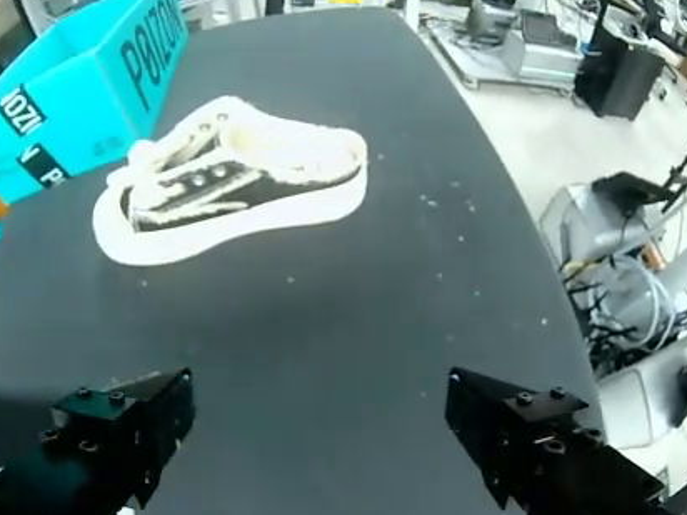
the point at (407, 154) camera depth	0.352 m
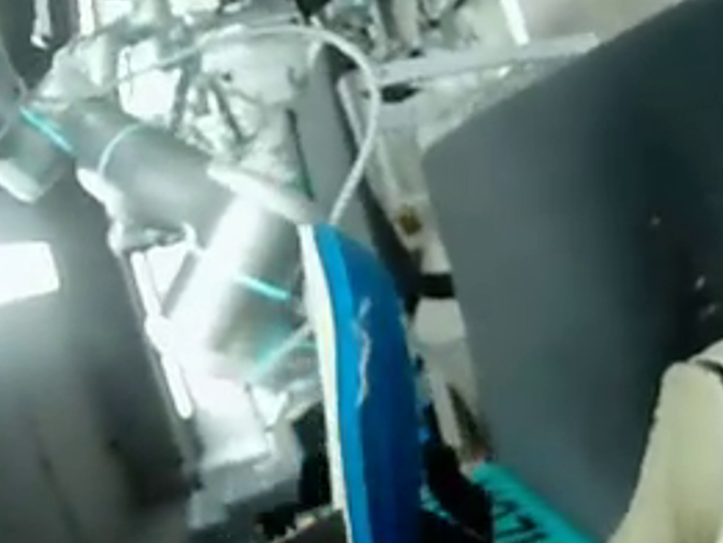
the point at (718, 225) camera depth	0.247 m
